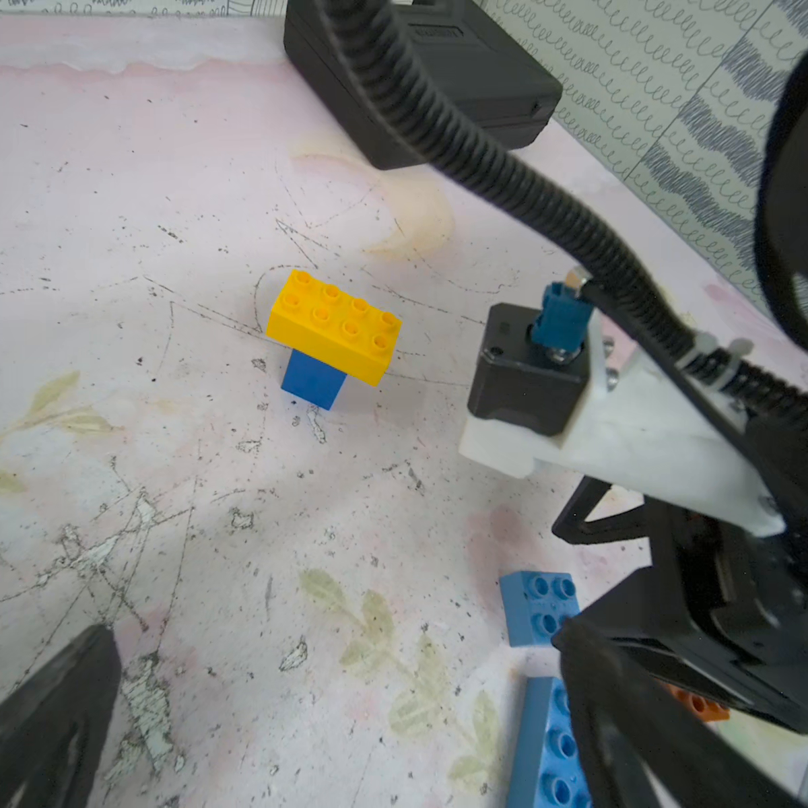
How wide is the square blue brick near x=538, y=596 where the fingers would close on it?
Approx. 3.7 cm
